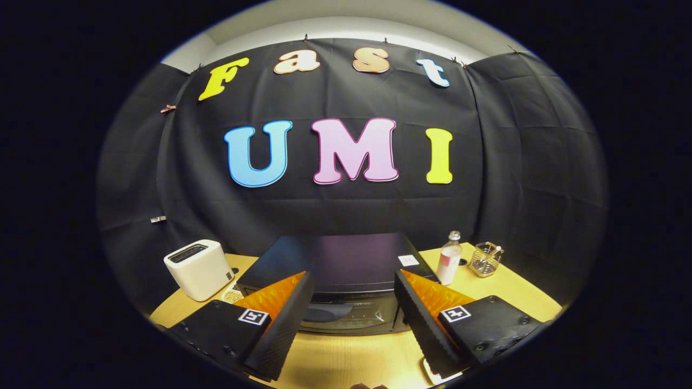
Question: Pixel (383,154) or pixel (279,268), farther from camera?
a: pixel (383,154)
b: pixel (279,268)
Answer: a: pixel (383,154)

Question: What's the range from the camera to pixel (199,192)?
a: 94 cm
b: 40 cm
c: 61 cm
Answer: c: 61 cm

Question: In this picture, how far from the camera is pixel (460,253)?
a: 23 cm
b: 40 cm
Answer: b: 40 cm

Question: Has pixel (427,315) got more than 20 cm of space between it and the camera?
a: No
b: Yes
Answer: a: No

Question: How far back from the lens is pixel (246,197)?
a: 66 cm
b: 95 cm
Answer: a: 66 cm

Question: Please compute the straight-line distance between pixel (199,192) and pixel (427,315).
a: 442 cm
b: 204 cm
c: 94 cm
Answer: c: 94 cm

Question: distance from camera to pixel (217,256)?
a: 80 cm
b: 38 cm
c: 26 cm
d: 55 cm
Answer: b: 38 cm

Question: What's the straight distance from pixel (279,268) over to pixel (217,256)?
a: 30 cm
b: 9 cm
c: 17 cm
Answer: a: 30 cm

